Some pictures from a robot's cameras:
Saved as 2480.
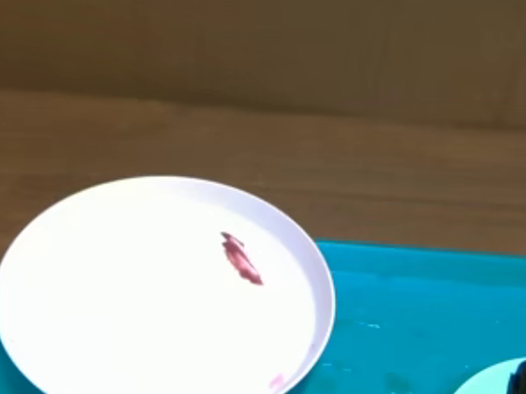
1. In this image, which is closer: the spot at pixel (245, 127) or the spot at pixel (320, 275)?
Going with the spot at pixel (320, 275).
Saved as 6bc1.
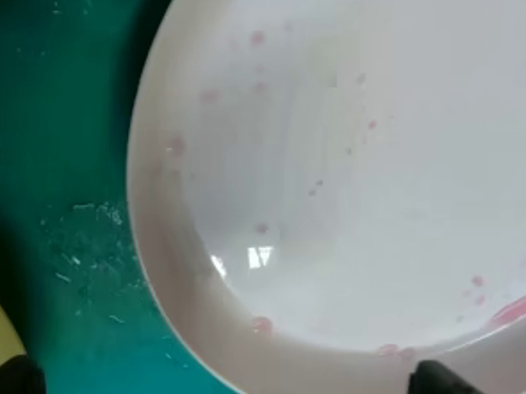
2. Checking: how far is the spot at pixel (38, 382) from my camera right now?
3.7 in from the camera.
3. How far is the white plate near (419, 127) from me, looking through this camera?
Looks like 6.6 in.
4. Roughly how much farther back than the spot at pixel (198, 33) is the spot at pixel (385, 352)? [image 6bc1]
Around 2.5 in deeper.
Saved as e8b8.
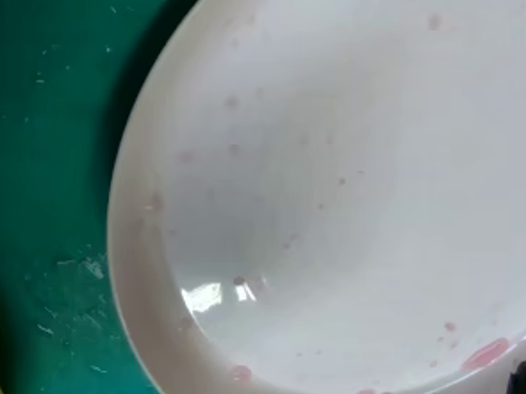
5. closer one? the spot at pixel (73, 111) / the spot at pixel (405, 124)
The spot at pixel (73, 111) is the nearer one.
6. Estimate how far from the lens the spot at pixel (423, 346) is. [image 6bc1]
Looks like 8.2 in.
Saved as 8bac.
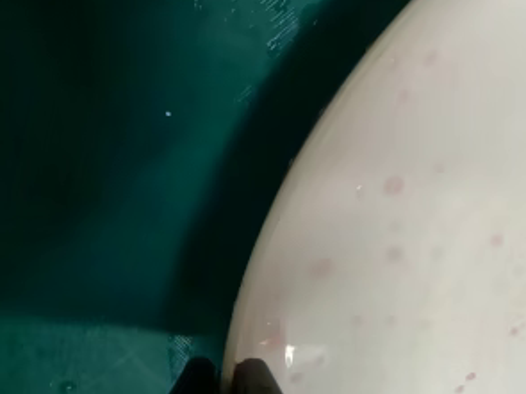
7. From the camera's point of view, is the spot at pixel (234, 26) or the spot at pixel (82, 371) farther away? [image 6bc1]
The spot at pixel (82, 371) is further away.
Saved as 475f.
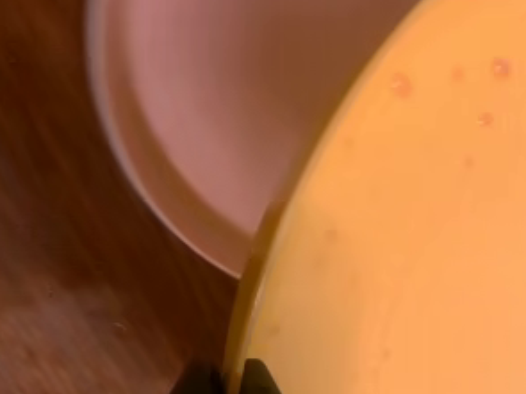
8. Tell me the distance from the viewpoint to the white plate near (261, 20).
The camera is 8.5 in from the white plate near (261, 20).
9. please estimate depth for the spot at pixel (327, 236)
Somewhere near 4.0 in.
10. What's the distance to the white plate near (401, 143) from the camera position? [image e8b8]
Close to 6.8 in.
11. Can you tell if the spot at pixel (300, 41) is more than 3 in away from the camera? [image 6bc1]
Yes
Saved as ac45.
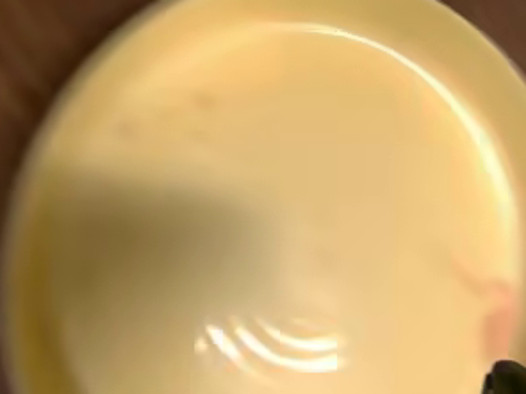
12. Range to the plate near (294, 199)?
Its depth is about 7.8 in.
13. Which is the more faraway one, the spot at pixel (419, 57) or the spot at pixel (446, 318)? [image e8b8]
The farther one is the spot at pixel (446, 318).
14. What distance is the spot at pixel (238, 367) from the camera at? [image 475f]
Roughly 3.5 in.
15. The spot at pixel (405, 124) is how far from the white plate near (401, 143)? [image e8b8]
Around 0.2 in.
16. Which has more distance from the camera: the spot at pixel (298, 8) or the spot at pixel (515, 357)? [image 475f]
Looks like the spot at pixel (298, 8).
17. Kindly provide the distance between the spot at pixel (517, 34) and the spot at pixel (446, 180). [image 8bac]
~1.0 in
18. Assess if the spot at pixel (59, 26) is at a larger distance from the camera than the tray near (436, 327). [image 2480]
Yes
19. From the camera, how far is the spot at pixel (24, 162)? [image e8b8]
About 5.9 in from the camera.
